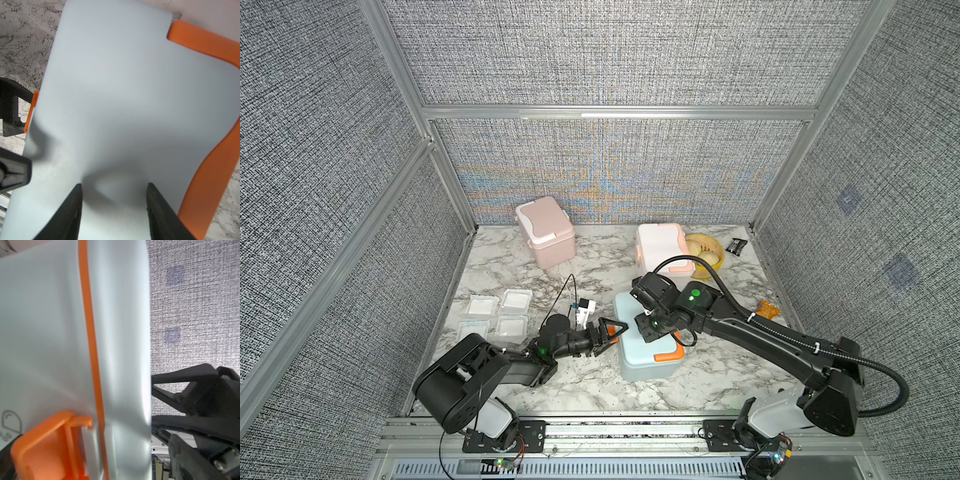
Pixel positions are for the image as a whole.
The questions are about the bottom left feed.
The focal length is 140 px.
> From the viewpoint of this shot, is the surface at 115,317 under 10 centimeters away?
Yes.
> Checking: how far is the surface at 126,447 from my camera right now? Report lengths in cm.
8.7 centimeters.
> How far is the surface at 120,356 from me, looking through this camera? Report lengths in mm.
76 millimeters.
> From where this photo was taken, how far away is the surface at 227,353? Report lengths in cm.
68.3 centimeters.
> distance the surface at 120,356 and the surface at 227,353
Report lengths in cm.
74.8 centimeters.
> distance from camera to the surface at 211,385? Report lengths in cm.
17.5 centimeters.
